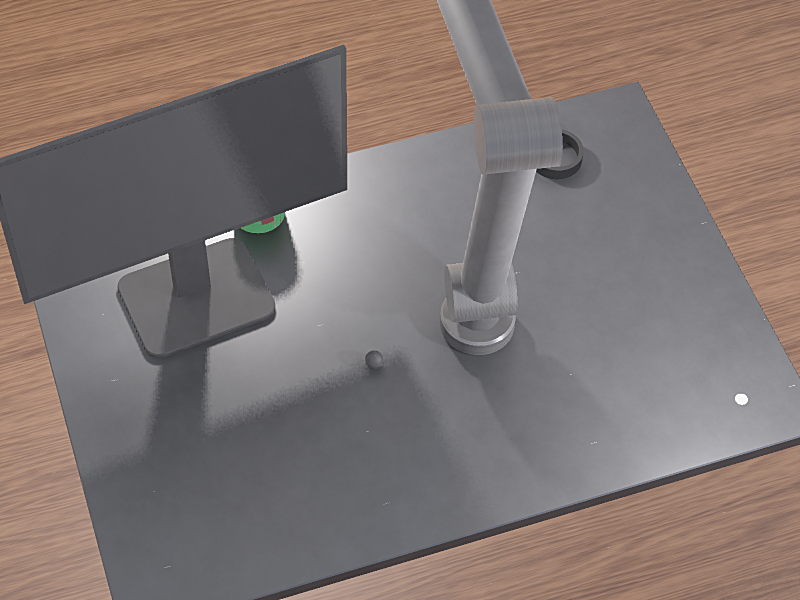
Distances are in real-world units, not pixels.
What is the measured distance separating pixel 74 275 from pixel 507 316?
0.672m

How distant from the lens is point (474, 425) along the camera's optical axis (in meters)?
2.662

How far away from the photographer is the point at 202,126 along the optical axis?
245.6 centimetres

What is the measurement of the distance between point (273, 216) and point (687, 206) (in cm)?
69.1

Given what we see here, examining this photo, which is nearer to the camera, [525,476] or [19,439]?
[525,476]

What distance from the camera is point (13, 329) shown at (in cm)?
379.6

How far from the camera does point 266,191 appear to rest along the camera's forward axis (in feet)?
8.659

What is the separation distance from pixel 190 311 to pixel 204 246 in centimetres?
12.3

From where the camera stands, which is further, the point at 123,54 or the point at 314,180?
the point at 123,54

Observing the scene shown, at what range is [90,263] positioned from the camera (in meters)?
2.588

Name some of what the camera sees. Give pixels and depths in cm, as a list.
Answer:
- monitor (179, 198): 256.0 cm

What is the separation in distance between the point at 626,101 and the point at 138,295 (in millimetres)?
919

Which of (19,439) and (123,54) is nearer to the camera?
(19,439)

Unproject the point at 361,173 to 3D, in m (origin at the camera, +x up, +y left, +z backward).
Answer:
(0.214, 0.065, -2.936)

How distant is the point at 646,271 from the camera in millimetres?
2832

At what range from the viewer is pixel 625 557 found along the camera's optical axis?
3514 millimetres

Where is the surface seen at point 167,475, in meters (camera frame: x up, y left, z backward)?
(-0.263, 0.348, -2.604)

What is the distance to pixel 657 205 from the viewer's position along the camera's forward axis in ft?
9.546
